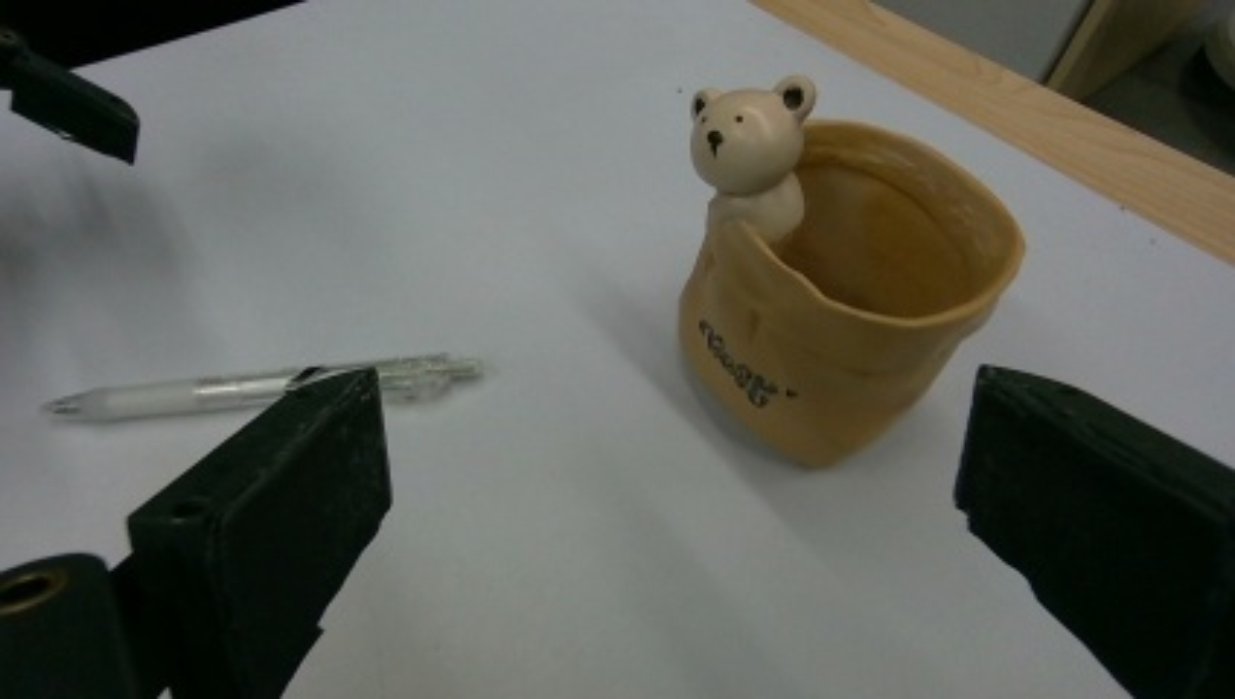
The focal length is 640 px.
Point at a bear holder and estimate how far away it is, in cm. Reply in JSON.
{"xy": [863, 249], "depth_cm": 20.5}
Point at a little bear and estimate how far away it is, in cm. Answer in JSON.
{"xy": [747, 138], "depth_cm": 14.8}
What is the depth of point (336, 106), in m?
0.328
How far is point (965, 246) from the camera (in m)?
0.176
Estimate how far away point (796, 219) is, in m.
0.163
